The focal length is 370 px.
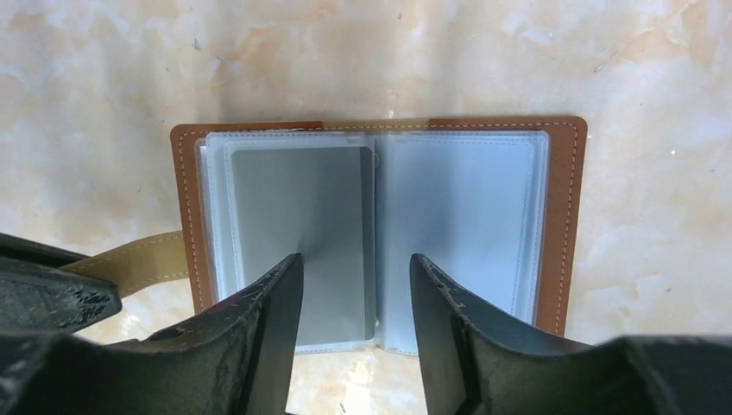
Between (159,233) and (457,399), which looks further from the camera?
(159,233)

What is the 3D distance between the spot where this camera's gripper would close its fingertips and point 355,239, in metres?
0.009

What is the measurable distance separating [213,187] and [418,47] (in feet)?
0.318

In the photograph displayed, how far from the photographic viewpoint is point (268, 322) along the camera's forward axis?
0.300ft

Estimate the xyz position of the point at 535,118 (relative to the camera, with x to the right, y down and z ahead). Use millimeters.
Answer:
(65, -35, 142)

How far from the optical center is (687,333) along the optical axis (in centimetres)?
15.6

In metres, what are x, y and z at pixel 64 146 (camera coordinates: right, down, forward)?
(-0.150, -0.032, 0.183)

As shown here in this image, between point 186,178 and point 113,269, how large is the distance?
0.043 m

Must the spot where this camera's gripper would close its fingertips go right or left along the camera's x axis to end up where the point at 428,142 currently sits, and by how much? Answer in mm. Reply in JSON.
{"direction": "right", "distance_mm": 28}

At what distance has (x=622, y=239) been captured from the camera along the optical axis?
0.147m

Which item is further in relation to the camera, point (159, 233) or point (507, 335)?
point (159, 233)

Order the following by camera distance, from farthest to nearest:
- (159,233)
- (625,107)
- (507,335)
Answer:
(159,233) → (625,107) → (507,335)

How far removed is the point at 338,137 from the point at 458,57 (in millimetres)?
55

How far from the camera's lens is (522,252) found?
0.484 ft

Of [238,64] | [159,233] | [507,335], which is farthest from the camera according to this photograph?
[159,233]

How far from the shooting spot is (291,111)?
159 millimetres

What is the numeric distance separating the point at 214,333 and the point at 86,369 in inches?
1.50

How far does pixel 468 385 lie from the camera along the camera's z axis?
6.9 centimetres

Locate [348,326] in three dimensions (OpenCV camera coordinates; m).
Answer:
(-0.008, 0.050, 0.161)

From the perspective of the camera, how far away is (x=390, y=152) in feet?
0.481

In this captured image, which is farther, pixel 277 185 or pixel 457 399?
pixel 277 185

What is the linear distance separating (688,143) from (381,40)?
12.0 cm

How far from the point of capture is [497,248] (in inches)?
5.83

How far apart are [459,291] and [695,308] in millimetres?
117

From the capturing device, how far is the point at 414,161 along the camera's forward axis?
0.146 m

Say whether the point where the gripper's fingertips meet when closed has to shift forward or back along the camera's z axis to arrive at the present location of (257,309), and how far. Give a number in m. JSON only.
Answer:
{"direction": "back", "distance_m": 0.060}

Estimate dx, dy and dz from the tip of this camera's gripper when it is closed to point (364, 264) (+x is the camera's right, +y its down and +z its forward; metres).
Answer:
(0.003, 0.002, 0.005)
